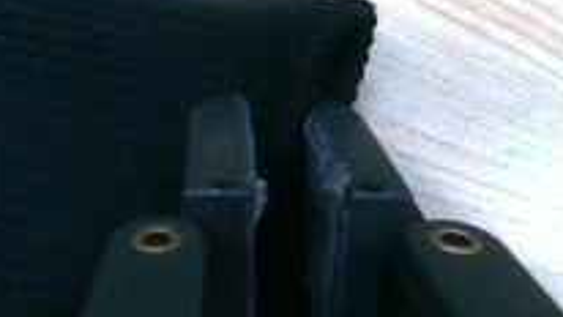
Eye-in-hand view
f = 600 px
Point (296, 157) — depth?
9.2 centimeters, roughly.
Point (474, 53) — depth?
12.5 centimeters, roughly.
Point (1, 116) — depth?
9.6 centimeters, roughly.
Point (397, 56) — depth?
12.4 centimeters, roughly.
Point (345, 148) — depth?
8.4 centimeters, roughly.
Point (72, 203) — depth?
9.2 centimeters, roughly.
